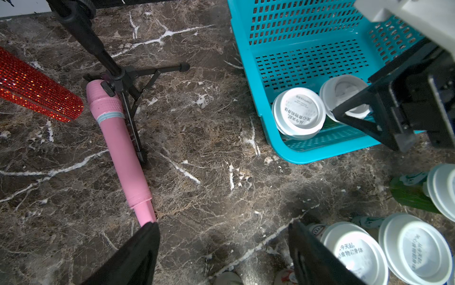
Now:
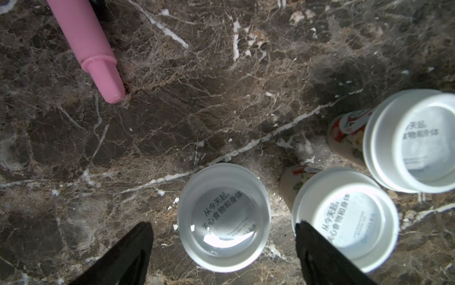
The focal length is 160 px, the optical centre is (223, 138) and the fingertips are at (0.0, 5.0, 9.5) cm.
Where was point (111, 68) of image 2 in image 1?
[148, 203]
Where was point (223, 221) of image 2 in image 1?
out of view
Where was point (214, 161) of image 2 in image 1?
[220, 271]
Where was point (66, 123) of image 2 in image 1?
[106, 246]
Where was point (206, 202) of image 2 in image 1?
out of view
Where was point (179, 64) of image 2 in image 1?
[193, 195]
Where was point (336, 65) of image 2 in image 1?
[298, 189]
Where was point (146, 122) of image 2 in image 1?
[168, 241]
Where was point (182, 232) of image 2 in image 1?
out of view
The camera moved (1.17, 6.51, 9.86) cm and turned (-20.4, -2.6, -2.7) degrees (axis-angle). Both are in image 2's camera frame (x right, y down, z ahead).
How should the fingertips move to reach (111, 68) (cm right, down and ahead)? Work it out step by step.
Same point in image 1: (148, 203)
Lens distortion: small, but non-square pixels can throw off triangulation
Estimated depth ≈ 15.9 cm
Right of the camera ≈ -11.2 cm
Down from the camera ≈ -6.5 cm
Offset = (right, down, depth) − fingertips = (-11.2, -6.5, 15.9) − (0.0, 5.0, 9.5) = (-11.2, -11.5, 6.4) cm
Between the fingers? no
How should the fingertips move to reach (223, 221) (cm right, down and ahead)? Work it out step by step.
Same point in image 1: out of view, so can't triangulate
Estimated depth ≈ 11.7 cm
Right of the camera ≈ 0.0 cm
Down from the camera ≈ 5.7 cm
Offset = (right, down, depth) − fingertips = (0.0, 5.7, 11.7) − (0.0, 5.0, 9.5) = (0.0, 0.7, 2.2) cm
Between the fingers? no
